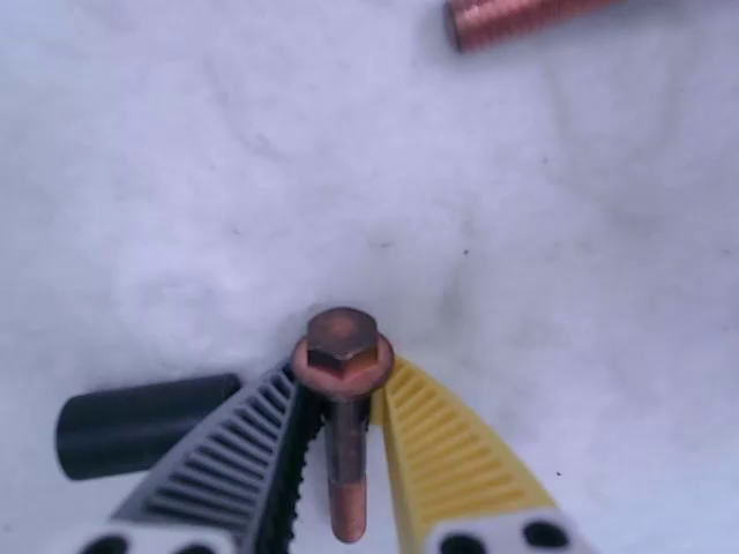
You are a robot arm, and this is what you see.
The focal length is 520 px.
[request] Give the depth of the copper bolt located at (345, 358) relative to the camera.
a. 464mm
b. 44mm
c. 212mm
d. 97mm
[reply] d. 97mm
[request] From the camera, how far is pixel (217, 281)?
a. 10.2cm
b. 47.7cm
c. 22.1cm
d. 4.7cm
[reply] a. 10.2cm
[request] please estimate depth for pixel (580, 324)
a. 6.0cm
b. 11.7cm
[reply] b. 11.7cm
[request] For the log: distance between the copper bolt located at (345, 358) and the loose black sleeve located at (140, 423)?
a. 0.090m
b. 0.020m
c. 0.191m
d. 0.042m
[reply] d. 0.042m
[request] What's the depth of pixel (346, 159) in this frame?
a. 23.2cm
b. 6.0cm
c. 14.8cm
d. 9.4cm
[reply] d. 9.4cm
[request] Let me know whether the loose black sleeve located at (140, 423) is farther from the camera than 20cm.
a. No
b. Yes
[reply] a. No
